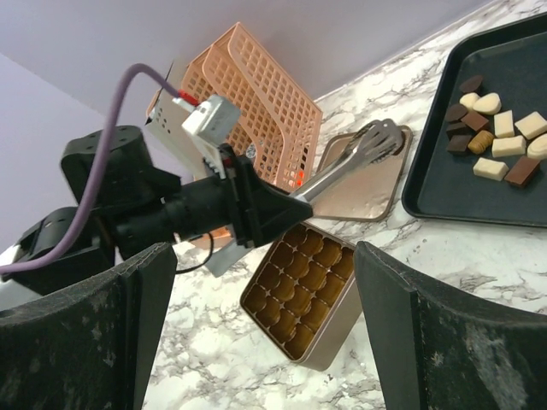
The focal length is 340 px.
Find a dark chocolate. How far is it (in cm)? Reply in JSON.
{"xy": [456, 111], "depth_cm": 51.2}
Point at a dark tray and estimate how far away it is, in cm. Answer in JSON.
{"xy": [443, 190], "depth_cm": 48.1}
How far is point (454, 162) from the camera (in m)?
0.49
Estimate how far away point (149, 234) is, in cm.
31.5
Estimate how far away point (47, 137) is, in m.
0.86
